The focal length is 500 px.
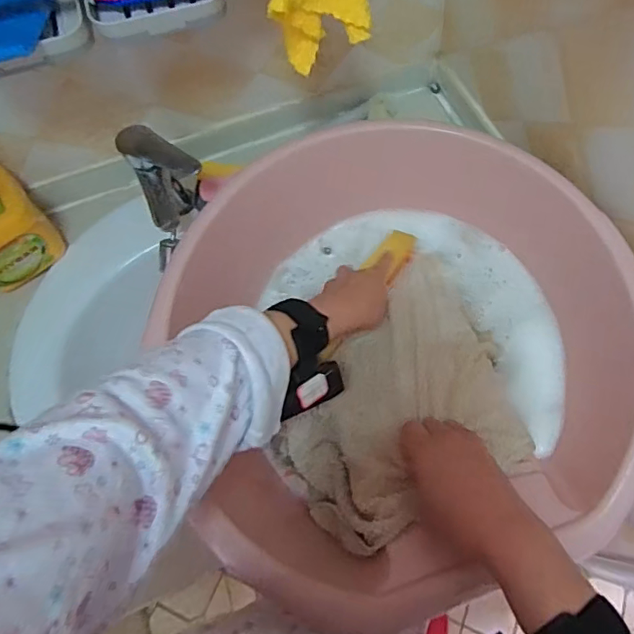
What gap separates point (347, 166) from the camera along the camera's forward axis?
598 mm

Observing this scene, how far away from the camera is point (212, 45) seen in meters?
0.622

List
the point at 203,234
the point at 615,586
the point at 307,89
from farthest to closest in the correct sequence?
the point at 615,586
the point at 307,89
the point at 203,234

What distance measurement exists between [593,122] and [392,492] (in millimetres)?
412

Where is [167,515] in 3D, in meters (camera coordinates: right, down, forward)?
(-0.079, 0.104, 0.328)

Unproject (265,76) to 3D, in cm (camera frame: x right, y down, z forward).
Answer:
(-7.4, -35.3, 69.7)

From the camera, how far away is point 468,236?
625 millimetres

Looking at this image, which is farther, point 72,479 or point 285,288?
point 285,288

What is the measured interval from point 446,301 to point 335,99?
0.411 metres

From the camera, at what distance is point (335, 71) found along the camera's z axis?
2.329ft

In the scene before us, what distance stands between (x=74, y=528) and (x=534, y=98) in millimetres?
593

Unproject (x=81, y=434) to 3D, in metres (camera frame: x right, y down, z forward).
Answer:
(-0.116, 0.054, 0.297)

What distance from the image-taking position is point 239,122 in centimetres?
76.0

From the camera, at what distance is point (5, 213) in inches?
25.82

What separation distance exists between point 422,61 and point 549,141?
11.64 inches

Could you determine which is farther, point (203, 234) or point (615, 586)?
point (615, 586)

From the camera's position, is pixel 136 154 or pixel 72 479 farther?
pixel 136 154

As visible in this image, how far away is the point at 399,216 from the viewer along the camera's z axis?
63.9cm

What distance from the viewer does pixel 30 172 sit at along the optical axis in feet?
2.401

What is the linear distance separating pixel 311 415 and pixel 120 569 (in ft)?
0.926

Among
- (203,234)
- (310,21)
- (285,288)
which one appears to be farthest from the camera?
(285,288)

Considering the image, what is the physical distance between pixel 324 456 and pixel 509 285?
0.950 feet

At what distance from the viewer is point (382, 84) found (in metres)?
0.751
